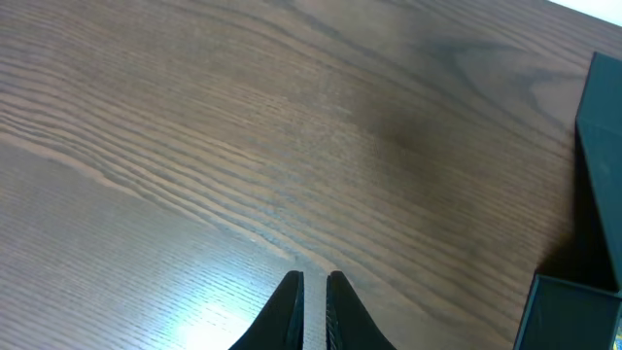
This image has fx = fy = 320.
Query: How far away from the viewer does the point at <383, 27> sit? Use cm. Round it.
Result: 33
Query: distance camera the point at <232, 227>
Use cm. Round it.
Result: 30
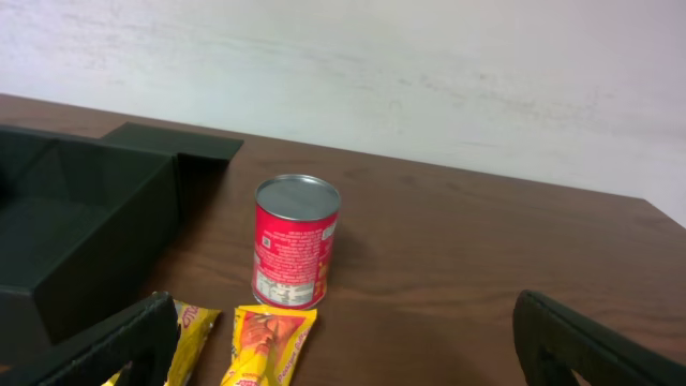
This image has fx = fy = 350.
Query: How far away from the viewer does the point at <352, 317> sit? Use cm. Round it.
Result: 31
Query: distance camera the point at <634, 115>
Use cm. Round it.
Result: 57
